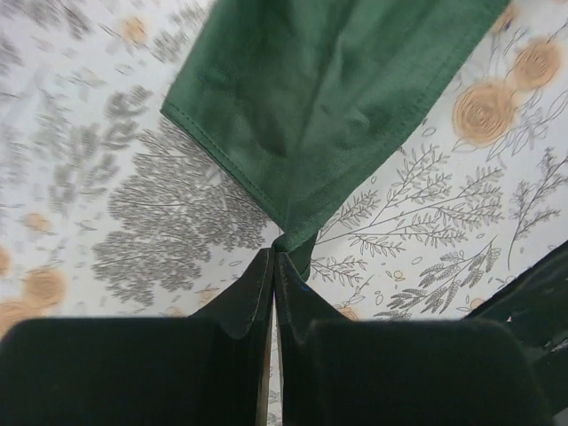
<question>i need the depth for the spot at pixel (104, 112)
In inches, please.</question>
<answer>I'd estimate 8.7 inches.</answer>
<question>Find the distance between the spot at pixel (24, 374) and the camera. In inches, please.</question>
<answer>Estimated at 1.2 inches.</answer>
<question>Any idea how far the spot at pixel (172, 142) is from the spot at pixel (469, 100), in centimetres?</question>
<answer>Around 19.3 centimetres.</answer>
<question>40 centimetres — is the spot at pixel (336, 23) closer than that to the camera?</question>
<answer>yes</answer>
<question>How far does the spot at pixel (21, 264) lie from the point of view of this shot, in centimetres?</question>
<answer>I'd say 24.9 centimetres.</answer>
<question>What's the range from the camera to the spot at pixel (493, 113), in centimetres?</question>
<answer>It's about 22.3 centimetres away.</answer>
